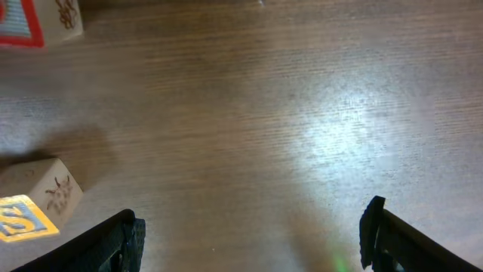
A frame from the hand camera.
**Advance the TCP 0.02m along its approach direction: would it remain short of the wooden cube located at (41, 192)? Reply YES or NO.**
YES

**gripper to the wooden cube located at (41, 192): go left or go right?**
Left

